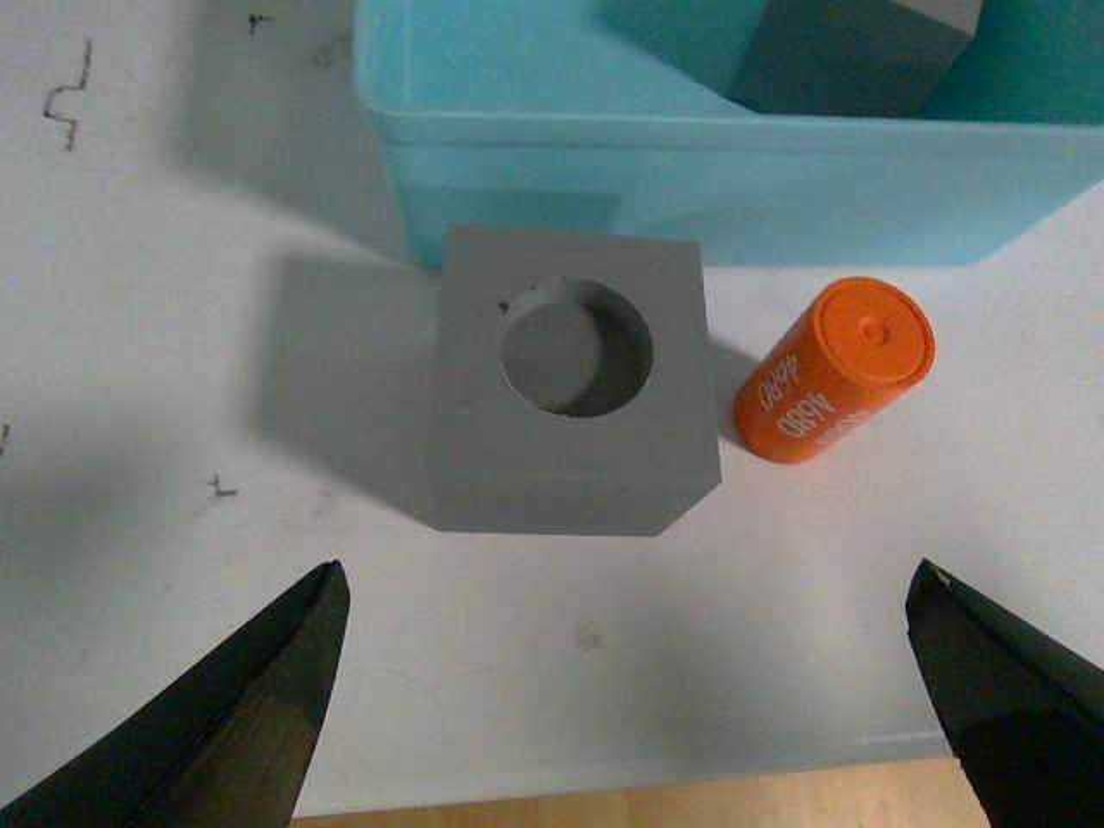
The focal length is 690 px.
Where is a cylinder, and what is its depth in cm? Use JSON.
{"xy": [832, 371], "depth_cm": 23.2}
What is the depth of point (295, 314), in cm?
30.1
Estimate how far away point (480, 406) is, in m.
0.21
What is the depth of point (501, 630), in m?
0.26
